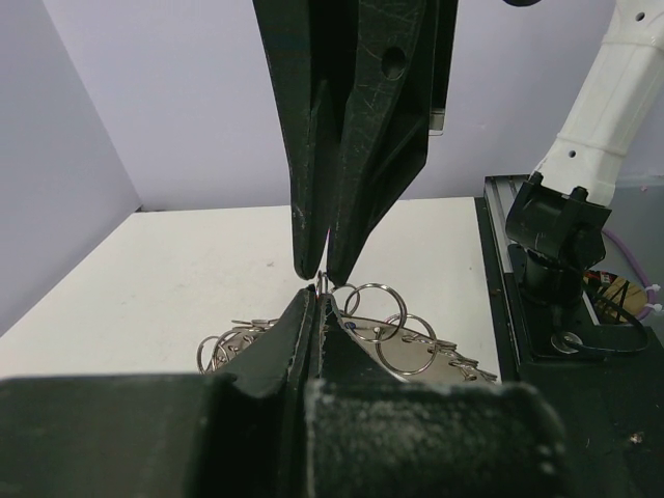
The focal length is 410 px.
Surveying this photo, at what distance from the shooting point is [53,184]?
0.710 meters

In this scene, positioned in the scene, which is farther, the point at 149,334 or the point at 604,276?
the point at 149,334

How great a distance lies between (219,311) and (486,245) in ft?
1.297

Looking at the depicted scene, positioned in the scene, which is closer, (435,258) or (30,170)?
(435,258)

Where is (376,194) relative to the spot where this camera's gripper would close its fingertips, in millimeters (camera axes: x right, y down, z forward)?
(24, -41, 18)

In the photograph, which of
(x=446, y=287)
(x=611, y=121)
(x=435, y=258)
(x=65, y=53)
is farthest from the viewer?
(x=65, y=53)

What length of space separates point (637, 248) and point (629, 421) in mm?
278

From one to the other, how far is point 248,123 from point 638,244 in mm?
653

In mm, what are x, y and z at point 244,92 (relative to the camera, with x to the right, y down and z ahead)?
(-154, -289, 730)

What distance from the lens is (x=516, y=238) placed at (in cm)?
44.1

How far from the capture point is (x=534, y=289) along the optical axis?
18.61 inches

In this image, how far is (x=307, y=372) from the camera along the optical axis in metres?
0.079

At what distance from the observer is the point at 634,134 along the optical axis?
367 millimetres

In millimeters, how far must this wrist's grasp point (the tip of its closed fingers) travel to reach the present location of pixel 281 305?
422

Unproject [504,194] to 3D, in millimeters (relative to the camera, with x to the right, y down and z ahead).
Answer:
(299, -101, 694)

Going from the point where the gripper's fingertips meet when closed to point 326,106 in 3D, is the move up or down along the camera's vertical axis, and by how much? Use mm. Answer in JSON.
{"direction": "up", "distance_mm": 71}

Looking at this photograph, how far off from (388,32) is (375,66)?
1.1 cm

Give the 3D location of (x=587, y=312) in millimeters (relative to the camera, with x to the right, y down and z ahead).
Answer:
(291, 67, 455)

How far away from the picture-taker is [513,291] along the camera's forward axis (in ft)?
1.659

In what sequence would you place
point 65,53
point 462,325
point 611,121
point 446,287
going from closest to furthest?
point 611,121
point 462,325
point 446,287
point 65,53

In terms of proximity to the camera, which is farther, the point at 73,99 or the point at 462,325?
the point at 73,99

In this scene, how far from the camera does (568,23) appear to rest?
571 millimetres

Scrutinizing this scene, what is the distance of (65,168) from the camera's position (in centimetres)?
73.5

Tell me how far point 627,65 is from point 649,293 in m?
0.266

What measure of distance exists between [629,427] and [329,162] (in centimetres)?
38.4

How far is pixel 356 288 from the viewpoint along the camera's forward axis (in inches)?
21.33

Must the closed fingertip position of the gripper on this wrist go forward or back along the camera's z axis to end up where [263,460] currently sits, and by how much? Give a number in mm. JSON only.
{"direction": "back", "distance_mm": 95}
